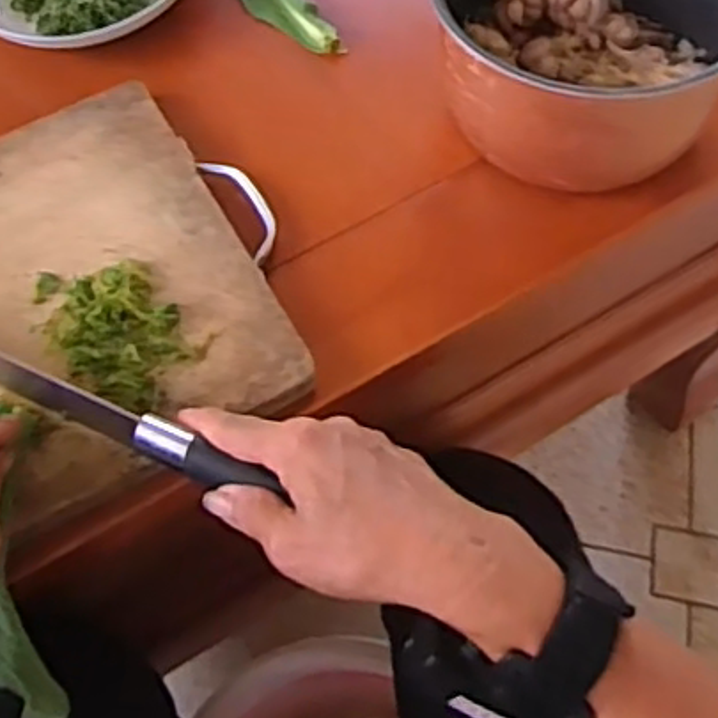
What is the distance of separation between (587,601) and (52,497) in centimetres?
24.2

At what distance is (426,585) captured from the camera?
1.226 ft

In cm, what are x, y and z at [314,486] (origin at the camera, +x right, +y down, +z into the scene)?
(-1.8, 4.8, 39.3)

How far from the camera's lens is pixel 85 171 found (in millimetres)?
560

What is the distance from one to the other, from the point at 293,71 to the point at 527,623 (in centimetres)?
38.5

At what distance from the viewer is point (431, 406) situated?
690mm

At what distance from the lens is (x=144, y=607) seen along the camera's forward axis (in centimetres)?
65.0

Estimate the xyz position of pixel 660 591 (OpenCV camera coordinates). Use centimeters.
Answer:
(27.9, 21.1, 99.8)

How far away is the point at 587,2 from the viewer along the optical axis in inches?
22.14

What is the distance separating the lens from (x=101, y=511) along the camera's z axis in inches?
18.83

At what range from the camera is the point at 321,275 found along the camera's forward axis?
541mm

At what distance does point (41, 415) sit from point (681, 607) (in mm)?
704

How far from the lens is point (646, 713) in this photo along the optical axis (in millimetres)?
372

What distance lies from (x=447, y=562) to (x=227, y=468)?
110 millimetres

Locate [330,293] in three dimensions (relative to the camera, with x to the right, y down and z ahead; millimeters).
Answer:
(-16, -36, 535)

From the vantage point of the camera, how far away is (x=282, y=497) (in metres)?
0.412

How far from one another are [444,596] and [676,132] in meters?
0.296
